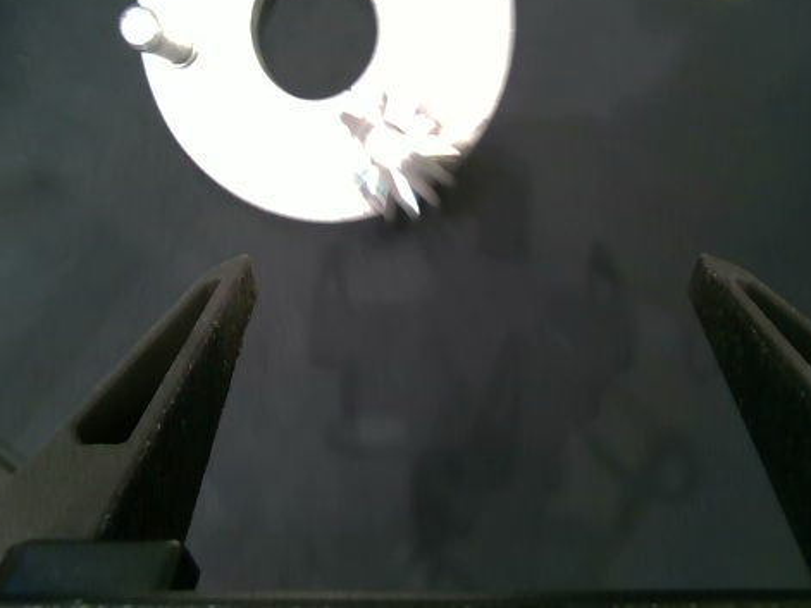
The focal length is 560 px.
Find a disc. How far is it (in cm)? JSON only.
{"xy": [250, 161], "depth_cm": 21.1}
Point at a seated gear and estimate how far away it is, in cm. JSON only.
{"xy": [405, 152], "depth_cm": 18.6}
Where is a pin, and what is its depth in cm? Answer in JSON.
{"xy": [159, 35], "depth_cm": 17.9}
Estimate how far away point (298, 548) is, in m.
0.255
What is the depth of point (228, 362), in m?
0.111
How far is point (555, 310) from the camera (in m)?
0.219
